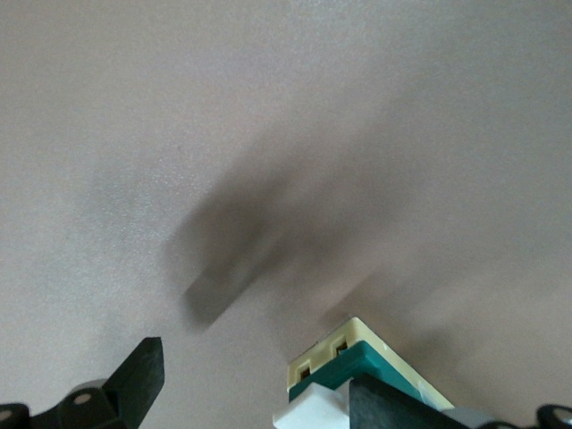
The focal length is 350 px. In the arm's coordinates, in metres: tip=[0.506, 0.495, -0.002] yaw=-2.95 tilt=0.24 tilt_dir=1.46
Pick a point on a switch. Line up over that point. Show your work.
Switch: pixel (357, 366)
Going straight down, the gripper lands at: (265, 341)
Error right in the picture ≈ 0.040 m
Error up in the picture ≈ 0.011 m, after correcting for the viewing angle (in raw pixels, the point is below the landing spot)
Picture right, in the arm's axes = (cos(yaw), sin(yaw)) = (cos(-2.95), sin(-2.95)) = (-0.982, -0.190)
Picture up, in the arm's axes = (-sin(yaw), cos(yaw)) = (0.190, -0.982)
Move = error right * picture right + error up * picture up = 0.040 * (-0.982, -0.190) + 0.011 * (0.190, -0.982) = (-0.037, -0.018) m
New position = tip + move = (0.506, 0.495) + (-0.037, -0.018) = (0.469, 0.477) m
Length of the move = sqrt((-0.037)^2 + (-0.018)^2) = 0.041 m
Lined up to begin with (within 0.02 m)? 0.041 >= 0.02, so no
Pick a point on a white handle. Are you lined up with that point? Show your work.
White handle: pixel (314, 410)
Going straight down, the gripper lands at: (265, 341)
Error right in the picture ≈ 0.023 m
Error up in the picture ≈ -0.002 m
Picture right, in the arm's axes = (cos(yaw), sin(yaw)) = (cos(-2.95), sin(-2.95)) = (-0.982, -0.190)
Picture up, in the arm's axes = (-sin(yaw), cos(yaw)) = (0.190, -0.982)
Move = error right * picture right + error up * picture up = 0.023 * (-0.982, -0.190) + (-0.002) * (0.190, -0.982) = (-0.023, -0.002) m
New position = tip + move = (0.506, 0.495) + (-0.023, -0.002) = (0.483, 0.493) m
Length of the move = sqrt((-0.023)^2 + (-0.002)^2) = 0.023 m
Lined up (within 0.02 m)? 0.023 >= 0.02, so no
